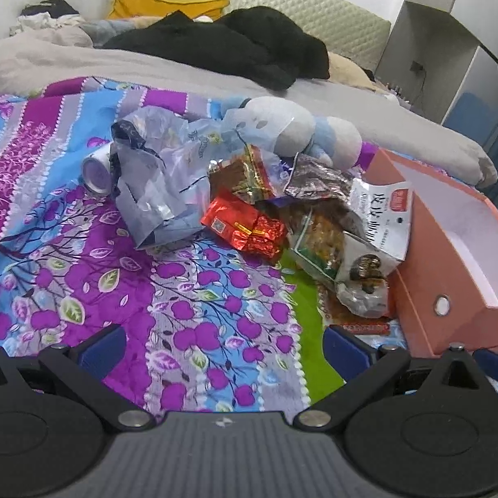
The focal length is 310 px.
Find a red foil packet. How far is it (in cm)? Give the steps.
Position in the image: (226, 222)
Opposite edges: (209, 206), (282, 249)
Apparent span = sqrt((282 - 209)**2 + (249 - 206)**2) = 85 px
True span ~ 10.2 cm
Depth = focal length * true span / apparent span = 310 * 10.2 / 85 = 37.2 cm
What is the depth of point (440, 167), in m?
0.763
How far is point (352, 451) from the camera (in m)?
0.047
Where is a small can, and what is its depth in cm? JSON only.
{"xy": [97, 173], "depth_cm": 35.6}
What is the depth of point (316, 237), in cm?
35.2
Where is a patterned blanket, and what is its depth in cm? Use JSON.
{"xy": [62, 253], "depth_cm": 27.8}
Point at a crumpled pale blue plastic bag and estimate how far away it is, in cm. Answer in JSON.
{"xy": [161, 179], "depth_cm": 26.0}
